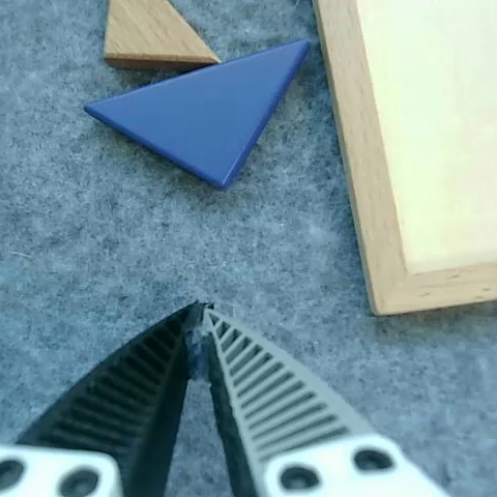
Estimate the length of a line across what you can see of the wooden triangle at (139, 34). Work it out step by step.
True size ≈ 2.7 cm
Edges: (105, 33), (200, 36)
Size in the image = √((200 - 105)² + (36 - 33)²) = 95 px
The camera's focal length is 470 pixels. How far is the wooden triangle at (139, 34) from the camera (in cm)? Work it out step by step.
Depth = focal length · true size / size in the image = 470 · 2.7 / 95 = 13.4 cm
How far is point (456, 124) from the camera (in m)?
0.13
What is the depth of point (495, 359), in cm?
12.4
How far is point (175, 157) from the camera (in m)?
0.13
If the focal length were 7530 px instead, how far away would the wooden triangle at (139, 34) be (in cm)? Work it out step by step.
Depth = focal length · true size / size in the image = 7530 · 2.7 / 95 = 214.0 cm
